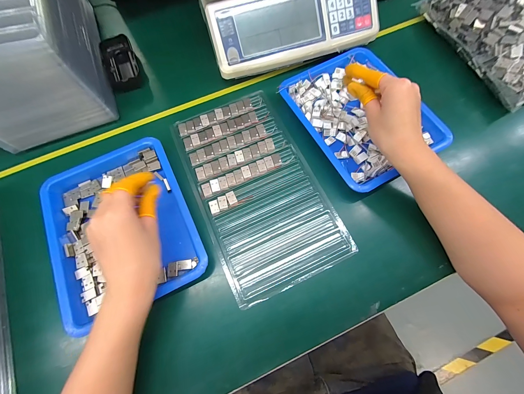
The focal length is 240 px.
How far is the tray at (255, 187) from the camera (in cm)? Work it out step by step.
Edges: (213, 108), (301, 282)
True span ≈ 27.9 cm
Apparent span = √((301 - 213)² + (282 - 108)²) = 195 px
Depth = focal length × true span / apparent span = 240 × 27.9 / 195 = 34.3 cm
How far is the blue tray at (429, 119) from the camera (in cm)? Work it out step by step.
Edges: (315, 65), (397, 176)
True span ≈ 20.9 cm
Apparent span = √((397 - 315)² + (176 - 65)²) = 138 px
Depth = focal length × true span / apparent span = 240 × 20.9 / 138 = 36.3 cm
